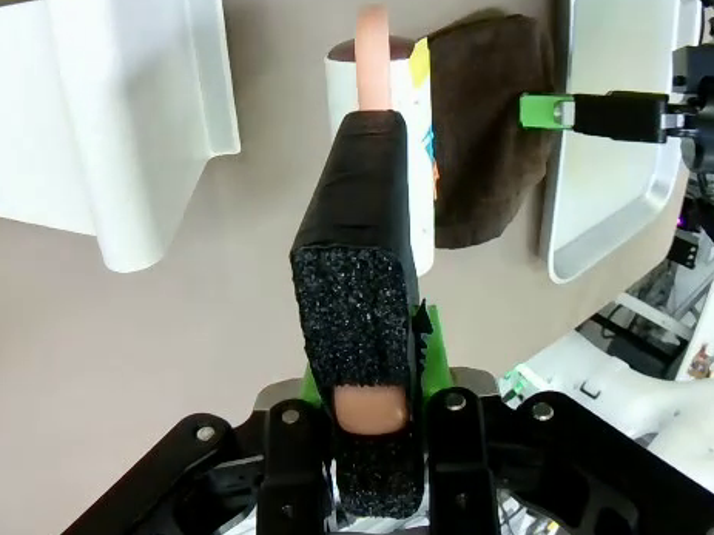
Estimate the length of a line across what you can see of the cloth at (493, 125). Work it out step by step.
True size ≈ 17.7 cm
Opposite edges: (490, 9), (497, 236)
Size in pixels = √((497 − 490)² + (236 − 9)²) = 227 px
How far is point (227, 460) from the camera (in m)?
0.10
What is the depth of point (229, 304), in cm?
35.2
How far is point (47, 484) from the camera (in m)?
0.32
